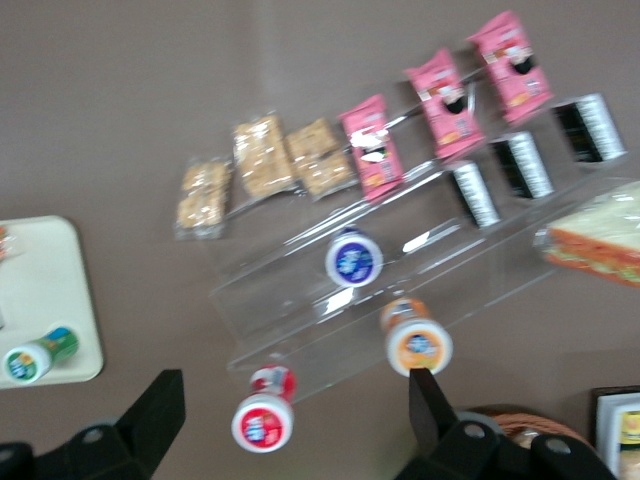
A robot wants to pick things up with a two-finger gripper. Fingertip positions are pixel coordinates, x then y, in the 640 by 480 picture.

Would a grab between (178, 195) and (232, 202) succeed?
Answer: Yes

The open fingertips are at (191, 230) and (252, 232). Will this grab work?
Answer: No

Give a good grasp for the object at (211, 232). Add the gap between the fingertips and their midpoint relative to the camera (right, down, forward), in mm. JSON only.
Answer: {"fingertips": [[177, 196], [234, 201]], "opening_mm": 83, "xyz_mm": [-171, -60, 554]}

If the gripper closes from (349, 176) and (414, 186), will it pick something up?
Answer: No

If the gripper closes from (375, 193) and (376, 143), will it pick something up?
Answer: No

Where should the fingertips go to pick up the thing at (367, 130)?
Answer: [[347, 162], [396, 145]]

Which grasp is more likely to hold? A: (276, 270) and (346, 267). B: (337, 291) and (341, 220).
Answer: B

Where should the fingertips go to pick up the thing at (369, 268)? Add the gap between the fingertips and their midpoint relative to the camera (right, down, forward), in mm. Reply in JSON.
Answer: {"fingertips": [[319, 264], [386, 250]], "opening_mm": 77, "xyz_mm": [32, 19, 437]}

